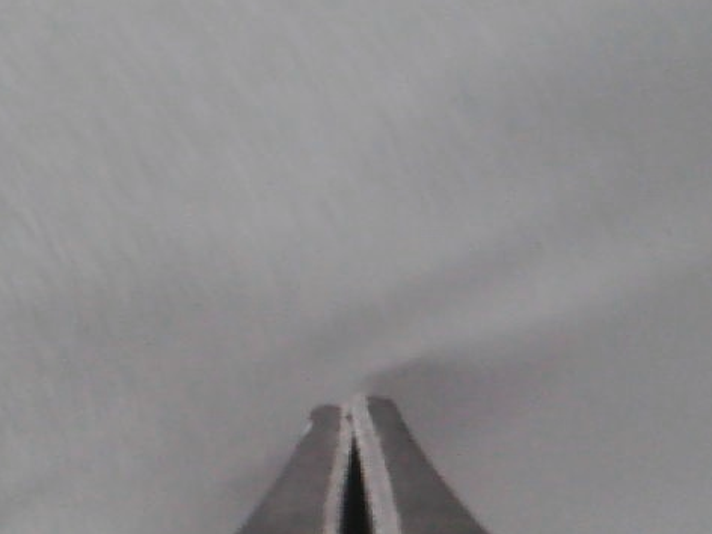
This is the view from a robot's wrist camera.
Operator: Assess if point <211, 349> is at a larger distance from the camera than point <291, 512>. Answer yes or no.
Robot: yes
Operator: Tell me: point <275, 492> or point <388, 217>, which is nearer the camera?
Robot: point <275, 492>
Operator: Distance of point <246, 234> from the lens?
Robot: 13.8 cm
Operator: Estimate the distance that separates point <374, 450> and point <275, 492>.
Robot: 1.5 cm
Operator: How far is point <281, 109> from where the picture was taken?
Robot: 13.5 cm
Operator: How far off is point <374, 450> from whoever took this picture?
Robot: 9.6 cm
